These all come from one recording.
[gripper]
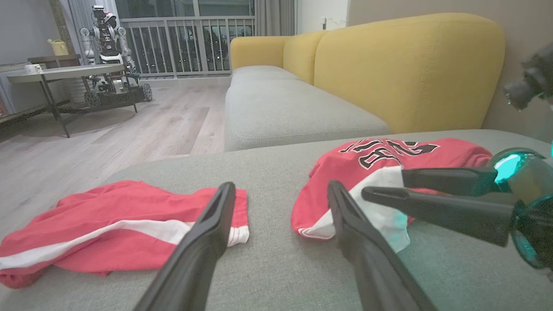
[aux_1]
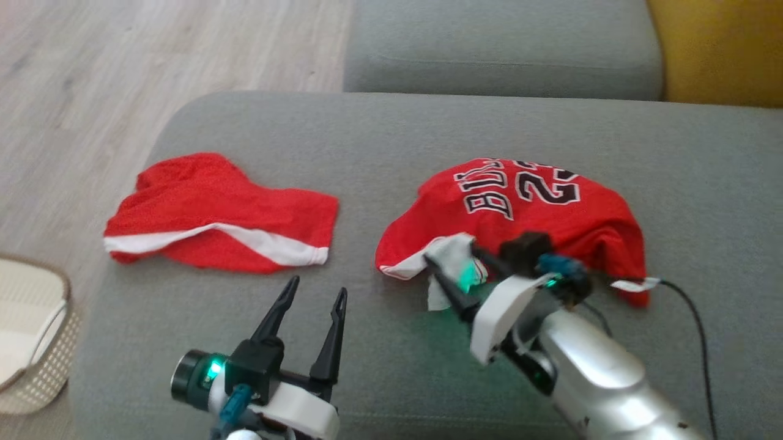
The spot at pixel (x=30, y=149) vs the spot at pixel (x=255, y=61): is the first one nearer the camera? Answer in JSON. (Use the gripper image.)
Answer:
{"answer": true}
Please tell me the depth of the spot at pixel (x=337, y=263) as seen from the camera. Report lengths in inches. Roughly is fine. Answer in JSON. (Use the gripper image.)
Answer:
{"answer_in": 10}
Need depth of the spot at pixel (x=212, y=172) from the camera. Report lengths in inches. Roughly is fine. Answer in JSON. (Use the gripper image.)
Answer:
{"answer_in": 17}
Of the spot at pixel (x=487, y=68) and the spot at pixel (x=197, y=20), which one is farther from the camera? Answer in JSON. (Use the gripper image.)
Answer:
{"answer": "spot at pixel (x=197, y=20)"}
